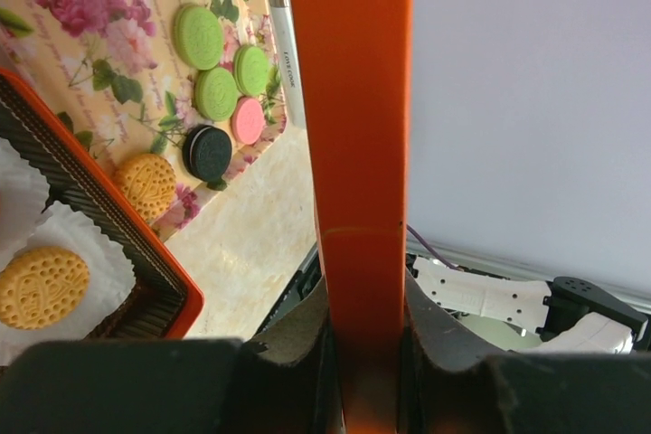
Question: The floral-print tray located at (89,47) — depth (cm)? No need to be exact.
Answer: 23 centimetres

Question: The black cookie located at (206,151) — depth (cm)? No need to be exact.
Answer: 32 centimetres

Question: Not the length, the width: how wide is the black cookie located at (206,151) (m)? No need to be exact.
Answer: 0.04 metres

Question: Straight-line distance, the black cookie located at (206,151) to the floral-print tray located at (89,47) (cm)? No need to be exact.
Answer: 11 centimetres

